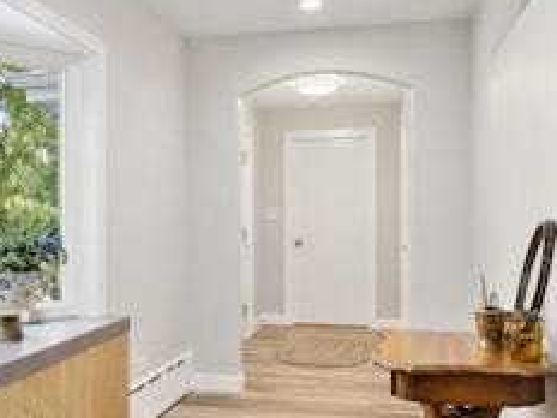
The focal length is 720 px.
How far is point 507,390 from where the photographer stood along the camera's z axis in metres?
2.22

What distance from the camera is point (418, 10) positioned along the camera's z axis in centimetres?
451

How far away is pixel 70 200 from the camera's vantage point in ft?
11.5

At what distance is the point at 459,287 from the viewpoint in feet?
15.6

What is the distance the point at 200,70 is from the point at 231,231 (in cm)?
115

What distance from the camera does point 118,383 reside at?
11.1 ft

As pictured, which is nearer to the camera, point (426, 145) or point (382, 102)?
point (426, 145)

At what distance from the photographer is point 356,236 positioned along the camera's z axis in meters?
8.08

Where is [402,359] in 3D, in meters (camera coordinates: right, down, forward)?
(0.37, 0.46, 2.28)

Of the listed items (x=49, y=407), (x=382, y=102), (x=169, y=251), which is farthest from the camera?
(x=382, y=102)

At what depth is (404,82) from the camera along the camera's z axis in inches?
190

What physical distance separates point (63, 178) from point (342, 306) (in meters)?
5.10

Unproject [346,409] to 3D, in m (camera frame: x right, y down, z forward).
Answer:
(0.41, 1.29, 4.68)

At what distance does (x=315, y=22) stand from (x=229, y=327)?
213cm

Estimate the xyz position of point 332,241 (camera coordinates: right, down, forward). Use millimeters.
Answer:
(553, 364, 8115)

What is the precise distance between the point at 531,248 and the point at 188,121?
10.1ft

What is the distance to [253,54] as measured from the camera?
16.3 feet

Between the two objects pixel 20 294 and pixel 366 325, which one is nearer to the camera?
pixel 20 294

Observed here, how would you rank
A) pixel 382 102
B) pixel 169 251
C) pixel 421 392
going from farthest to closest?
pixel 382 102 > pixel 169 251 > pixel 421 392

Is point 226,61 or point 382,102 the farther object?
point 382,102

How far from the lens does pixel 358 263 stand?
8080 mm

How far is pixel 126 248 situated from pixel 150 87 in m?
1.04

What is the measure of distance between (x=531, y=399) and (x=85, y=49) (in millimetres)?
2437
